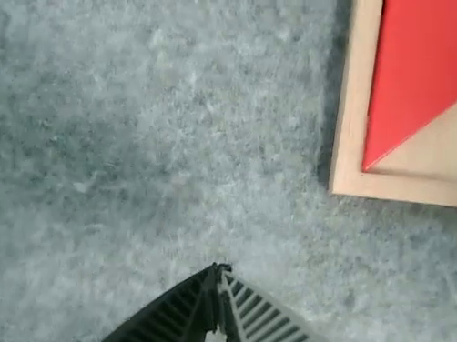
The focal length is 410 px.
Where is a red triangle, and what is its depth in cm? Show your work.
Pixel: (441, 47)
Endpoints: (380, 33), (441, 112)
Size in the image = √((441 - 380)² + (112 - 33)²) = 100 px
True size ≈ 3.8 cm
Distance = focal length · true size / size in the image = 410 · 3.8 / 100 = 15.6 cm
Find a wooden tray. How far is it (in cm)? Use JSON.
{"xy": [348, 181], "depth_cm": 16.4}
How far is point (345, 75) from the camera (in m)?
0.162
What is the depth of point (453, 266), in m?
0.174
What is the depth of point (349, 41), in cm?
16.1
